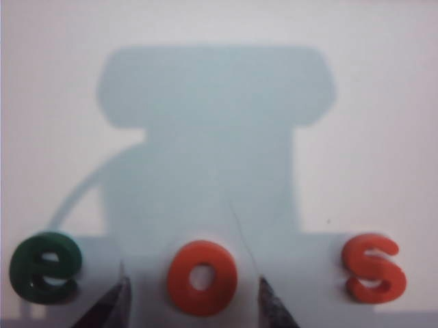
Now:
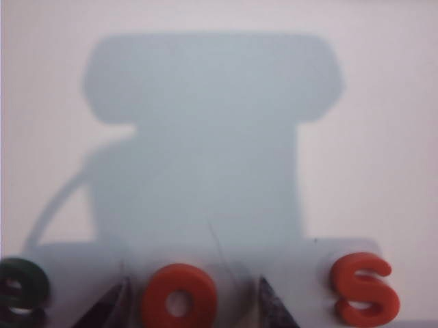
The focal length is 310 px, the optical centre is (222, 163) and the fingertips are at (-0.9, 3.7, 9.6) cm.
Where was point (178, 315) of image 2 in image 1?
[201, 288]
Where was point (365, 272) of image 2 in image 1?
[374, 252]
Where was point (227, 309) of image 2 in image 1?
[246, 282]
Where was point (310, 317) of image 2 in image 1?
[322, 295]
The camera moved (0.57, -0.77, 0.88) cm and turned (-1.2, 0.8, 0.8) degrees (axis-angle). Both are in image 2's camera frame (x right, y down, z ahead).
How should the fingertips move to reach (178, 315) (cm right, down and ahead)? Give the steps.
In image 1: (201, 288)
Lens distortion: small
Corrected for the turn = (201, 288) rotated by (1.2, -0.8, -0.8) degrees = (199, 281)
Shift in y = 281 − 315 = -34 px
Pixels from centre = 281 − 163 = 118 px
Depth = (focal length × move down − pixels from centre × move ahead) ÷ shift = (310 × (-0.77) − 118 × 0.88) ÷ (-34) = (-238.7 − 103.84) ÷ (-34) = -342.54 ÷ (-34) = 10.1 cm
Right of the camera = (x − centre x) × depth ÷ focal length = (178 − 222) × 10.1 ÷ 310 = -1.4 cm
Down from the camera = (y − centre y) × depth ÷ focal length = (315 − 163) × 10.1 ÷ 310 = 5.0 cm
Offset = (right, down, depth) − fingertips = (-1.4, 5.0, 10.1) − (-0.9, 3.7, 9.6) = (-0.5, 1.3, 0.5) cm
If I closed now, would that point be between the fingertips? maybe
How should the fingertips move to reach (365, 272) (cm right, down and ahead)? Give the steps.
In image 1: (374, 252)
Lens distortion: small
Corrected for the turn = (374, 252) rotated by (1.2, -0.8, -0.8) degrees = (369, 242)
Shift in y = 242 − 272 = -30 px
Pixels from centre = 242 − 163 = 79 px
Depth = (focal length × move down − pixels from centre × move ahead) ÷ shift = (310 × (-0.77) − 79 × 0.88) ÷ (-30) = (-238.7 − 69.52) ÷ (-30) = -308.22 ÷ (-30) = 10.3 cm
Right of the camera = (x − centre x) × depth ÷ focal length = (365 − 222) × 10.3 ÷ 310 = 4.8 cm
Down from the camera = (y − centre y) × depth ÷ focal length = (272 − 163) × 10.3 ÷ 310 = 3.6 cm
Offset = (right, down, depth) − fingertips = (4.8, 3.6, 10.3) − (-0.9, 3.7, 9.6) = (5.7, -0.1, 0.7) cm
If I closed now, would that point be between the fingertips? no
